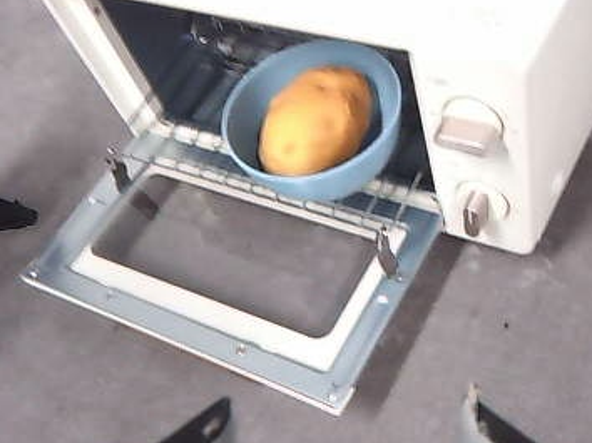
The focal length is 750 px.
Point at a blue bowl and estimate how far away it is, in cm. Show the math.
Location: (251, 97)
Opposite edges: (224, 112), (399, 125)
Size in the image = sqrt((399 - 224)^2 + (125 - 112)^2) = 175 px
Real size: about 11.8 cm
Depth = focal length * real size / size in the image = 750 * 11.8 / 175 = 50.6 cm
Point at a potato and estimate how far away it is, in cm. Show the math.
Location: (318, 119)
Opposite edges: (315, 69), (315, 173)
Size in the image = 173 - 69 = 104 px
Real size: about 7.0 cm
Depth = focal length * real size / size in the image = 750 * 7.0 / 104 = 50.5 cm
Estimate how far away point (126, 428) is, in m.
0.548
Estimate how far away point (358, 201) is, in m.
0.576
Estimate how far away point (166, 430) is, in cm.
54.1
